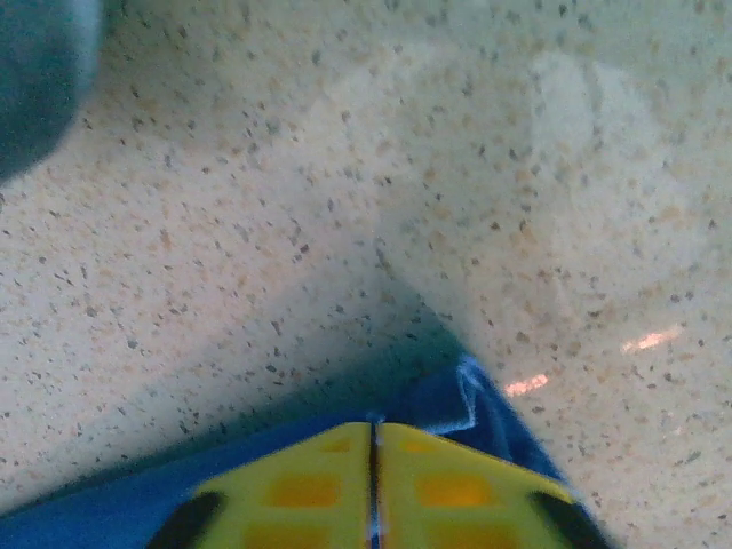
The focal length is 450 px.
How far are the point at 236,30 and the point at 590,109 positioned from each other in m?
0.086

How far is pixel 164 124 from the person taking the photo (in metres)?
0.121

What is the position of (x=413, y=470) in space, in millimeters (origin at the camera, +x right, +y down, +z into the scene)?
(7, 30, 69)

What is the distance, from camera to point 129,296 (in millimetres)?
145

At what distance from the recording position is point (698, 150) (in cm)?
9.9

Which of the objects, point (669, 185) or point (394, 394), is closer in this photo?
point (669, 185)

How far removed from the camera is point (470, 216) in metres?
0.114

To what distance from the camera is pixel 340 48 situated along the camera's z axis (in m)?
0.106

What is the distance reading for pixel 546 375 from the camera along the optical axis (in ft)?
0.414

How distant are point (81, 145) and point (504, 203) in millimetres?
120

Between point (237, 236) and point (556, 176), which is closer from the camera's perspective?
point (556, 176)

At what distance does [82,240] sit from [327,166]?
85mm

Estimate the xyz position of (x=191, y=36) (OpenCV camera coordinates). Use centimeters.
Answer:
(-4.4, -6.1, 11.2)

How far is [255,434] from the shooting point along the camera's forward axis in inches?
6.14

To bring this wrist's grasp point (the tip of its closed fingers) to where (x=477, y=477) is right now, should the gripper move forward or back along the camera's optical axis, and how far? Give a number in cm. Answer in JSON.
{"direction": "back", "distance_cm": 2.4}

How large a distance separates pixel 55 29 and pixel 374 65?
0.282 ft

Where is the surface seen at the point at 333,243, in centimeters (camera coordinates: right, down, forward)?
(-0.9, -1.0, 12.4)

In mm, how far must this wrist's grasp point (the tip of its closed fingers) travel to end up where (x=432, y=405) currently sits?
39

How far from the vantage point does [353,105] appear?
0.110 m

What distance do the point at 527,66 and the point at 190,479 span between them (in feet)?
0.544

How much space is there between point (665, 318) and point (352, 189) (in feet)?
0.286

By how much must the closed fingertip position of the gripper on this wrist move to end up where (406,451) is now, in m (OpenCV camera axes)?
(0.005, -0.005, -0.017)

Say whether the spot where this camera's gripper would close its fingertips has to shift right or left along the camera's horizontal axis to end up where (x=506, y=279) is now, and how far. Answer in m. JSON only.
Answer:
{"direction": "right", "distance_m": 0.035}

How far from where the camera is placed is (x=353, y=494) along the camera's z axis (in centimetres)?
6.2
